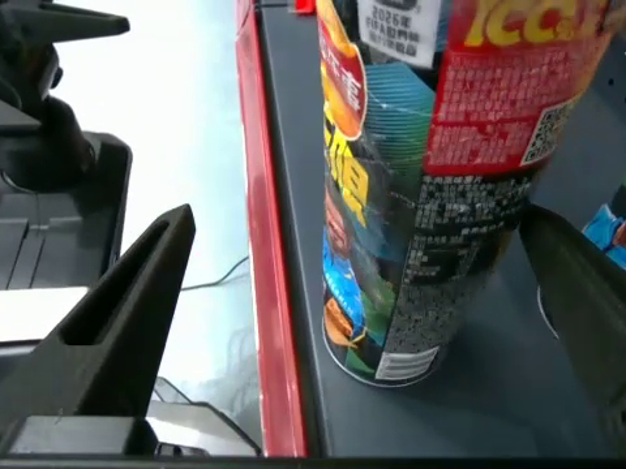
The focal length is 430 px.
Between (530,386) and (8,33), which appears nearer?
(530,386)

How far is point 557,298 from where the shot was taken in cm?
10.4

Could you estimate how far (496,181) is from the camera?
10.9 cm

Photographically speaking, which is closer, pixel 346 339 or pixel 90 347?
pixel 90 347

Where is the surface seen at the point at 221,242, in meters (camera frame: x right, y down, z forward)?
(-0.279, 0.026, 1.303)

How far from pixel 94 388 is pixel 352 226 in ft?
0.284

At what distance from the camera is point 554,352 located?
228 millimetres

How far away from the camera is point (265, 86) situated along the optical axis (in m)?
0.368

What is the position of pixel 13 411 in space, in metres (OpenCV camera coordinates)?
(-0.047, 0.028, 0.067)

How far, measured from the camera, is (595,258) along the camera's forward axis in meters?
0.096

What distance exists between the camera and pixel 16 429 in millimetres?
63

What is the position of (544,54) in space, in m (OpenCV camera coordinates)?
(0.046, -0.036, 0.083)

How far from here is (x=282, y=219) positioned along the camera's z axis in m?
0.285

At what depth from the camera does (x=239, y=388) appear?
110.1 centimetres

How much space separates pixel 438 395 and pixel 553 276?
0.425ft

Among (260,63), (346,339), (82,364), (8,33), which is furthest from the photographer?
(260,63)

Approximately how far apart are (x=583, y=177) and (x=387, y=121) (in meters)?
0.274

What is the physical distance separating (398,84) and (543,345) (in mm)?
198

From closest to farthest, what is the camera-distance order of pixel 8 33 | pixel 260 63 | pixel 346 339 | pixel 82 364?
pixel 82 364, pixel 346 339, pixel 8 33, pixel 260 63

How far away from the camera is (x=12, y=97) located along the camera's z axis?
36.4cm

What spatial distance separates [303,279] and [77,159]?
33.2 centimetres

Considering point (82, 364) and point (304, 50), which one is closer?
point (82, 364)

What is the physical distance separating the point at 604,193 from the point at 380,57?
0.933 ft
